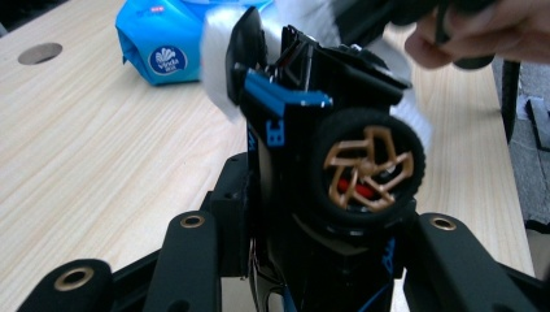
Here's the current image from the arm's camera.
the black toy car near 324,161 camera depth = 6.3 cm.
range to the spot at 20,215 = 20.8 cm.
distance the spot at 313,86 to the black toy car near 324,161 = 1.8 cm.
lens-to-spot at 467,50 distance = 15.8 cm.
